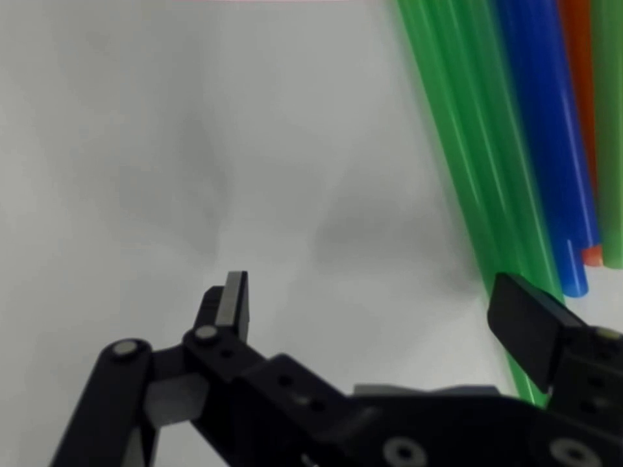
Who's closer to the camera, the point at (23, 148) or the point at (529, 373)?
=> The point at (529, 373)
What is the depth value of the point at (326, 115)?
=> 14.8 cm
For this image, determine the depth of the point at (593, 127).
=> 14.2 cm
